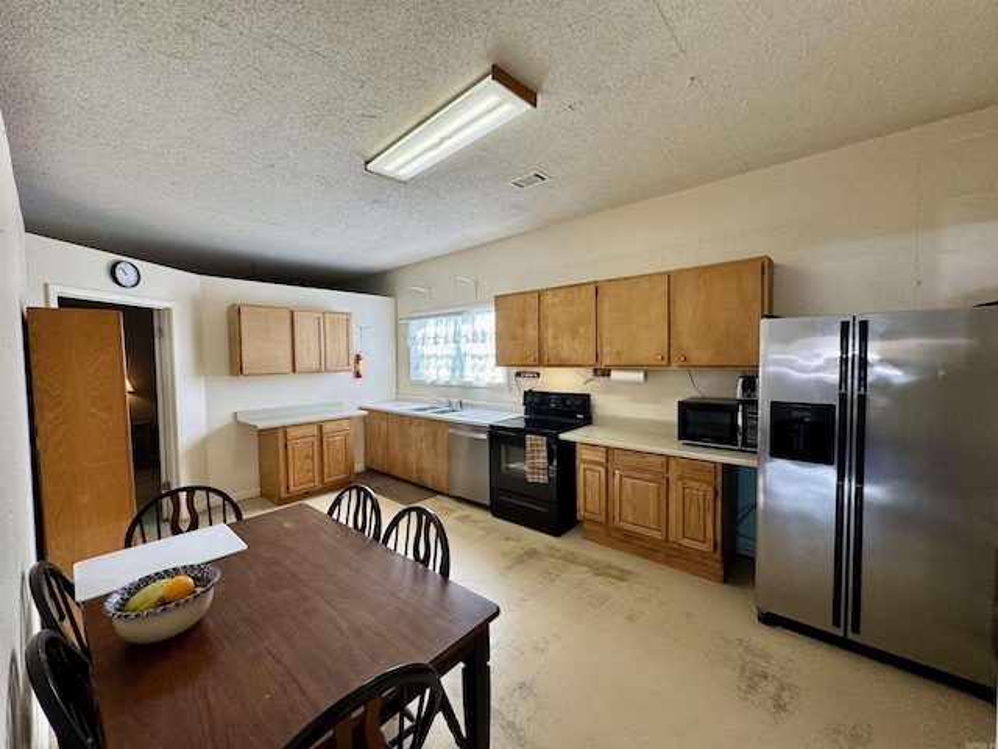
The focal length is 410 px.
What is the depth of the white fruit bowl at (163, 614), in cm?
117.8
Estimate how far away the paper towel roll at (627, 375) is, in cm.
350.7
